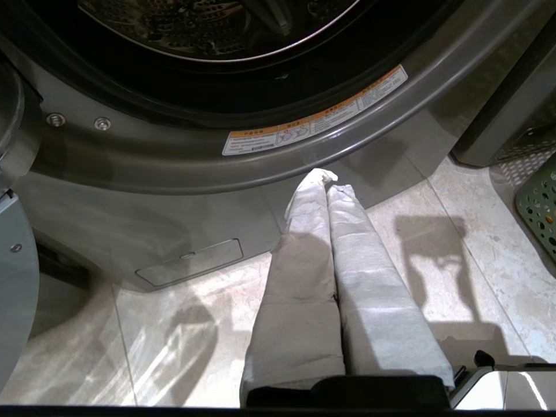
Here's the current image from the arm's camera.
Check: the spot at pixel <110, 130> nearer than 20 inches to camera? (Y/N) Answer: Y
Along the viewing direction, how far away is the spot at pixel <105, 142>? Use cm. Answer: 35.6 centimetres
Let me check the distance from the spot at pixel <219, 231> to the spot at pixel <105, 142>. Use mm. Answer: 227 millimetres
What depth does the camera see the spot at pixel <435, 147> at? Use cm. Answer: 63.3 centimetres
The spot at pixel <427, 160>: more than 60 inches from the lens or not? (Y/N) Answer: N
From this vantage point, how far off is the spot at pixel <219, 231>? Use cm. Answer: 54.8 centimetres
